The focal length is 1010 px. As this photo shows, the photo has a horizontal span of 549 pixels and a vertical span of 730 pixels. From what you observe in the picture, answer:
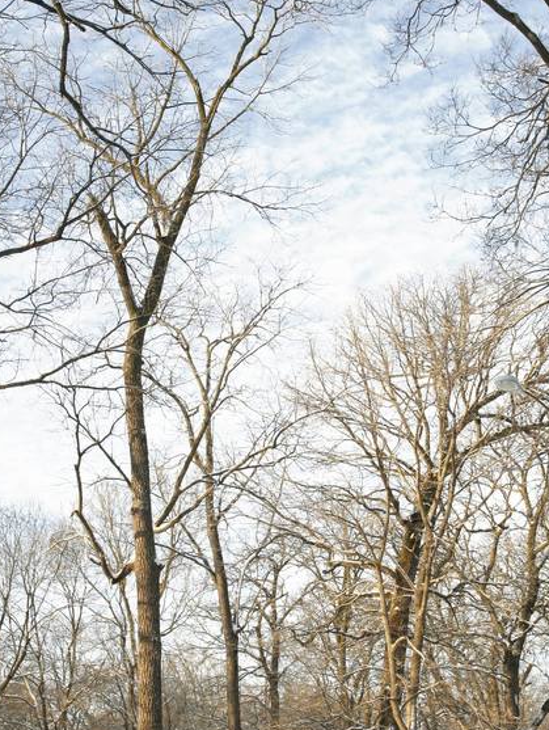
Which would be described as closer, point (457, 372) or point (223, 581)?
point (457, 372)

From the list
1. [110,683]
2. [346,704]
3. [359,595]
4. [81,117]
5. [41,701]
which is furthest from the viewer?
[110,683]

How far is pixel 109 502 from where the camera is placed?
114ft

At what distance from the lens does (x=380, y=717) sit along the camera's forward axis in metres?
22.9

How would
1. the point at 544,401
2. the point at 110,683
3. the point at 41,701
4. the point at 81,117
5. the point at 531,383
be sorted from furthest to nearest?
the point at 110,683 > the point at 41,701 > the point at 531,383 > the point at 544,401 > the point at 81,117

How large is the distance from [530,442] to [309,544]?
18.5 ft

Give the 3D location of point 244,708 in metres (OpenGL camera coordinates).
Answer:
(-1.48, -16.90, -48.48)

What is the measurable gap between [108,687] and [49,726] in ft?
26.2

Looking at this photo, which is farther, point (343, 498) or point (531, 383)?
point (343, 498)

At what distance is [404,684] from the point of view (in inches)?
816

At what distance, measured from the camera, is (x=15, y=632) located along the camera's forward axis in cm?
3488

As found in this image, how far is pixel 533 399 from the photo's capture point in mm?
13018

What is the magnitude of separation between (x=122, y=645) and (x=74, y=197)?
27174 millimetres

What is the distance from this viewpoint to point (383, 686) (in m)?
22.0

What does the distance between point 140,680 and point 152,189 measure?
956cm

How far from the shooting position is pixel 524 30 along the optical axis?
9.32 meters

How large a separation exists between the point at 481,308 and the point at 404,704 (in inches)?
451

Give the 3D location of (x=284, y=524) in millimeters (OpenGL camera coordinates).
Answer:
(255, -3890, -24291)

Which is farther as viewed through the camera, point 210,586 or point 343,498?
point 210,586

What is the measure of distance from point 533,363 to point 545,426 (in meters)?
6.50

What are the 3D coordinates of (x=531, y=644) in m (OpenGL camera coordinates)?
(8.38, -9.10, -32.39)

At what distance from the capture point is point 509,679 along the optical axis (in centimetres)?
2980

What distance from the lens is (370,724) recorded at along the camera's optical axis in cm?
3151
